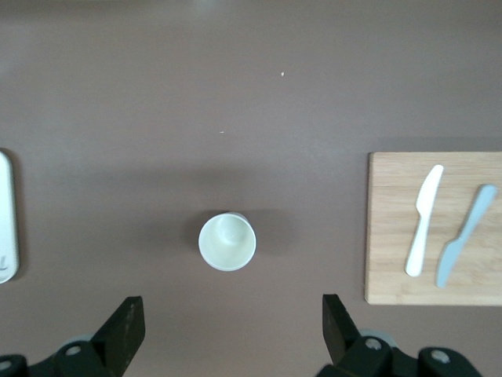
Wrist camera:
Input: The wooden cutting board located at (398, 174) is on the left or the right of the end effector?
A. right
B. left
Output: A
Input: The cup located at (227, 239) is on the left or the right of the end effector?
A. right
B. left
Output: B
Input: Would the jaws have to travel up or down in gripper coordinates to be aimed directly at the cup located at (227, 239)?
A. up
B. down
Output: B
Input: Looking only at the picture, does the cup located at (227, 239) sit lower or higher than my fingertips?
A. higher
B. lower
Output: A
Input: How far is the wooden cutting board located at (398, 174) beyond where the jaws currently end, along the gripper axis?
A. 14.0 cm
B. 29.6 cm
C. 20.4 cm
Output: B
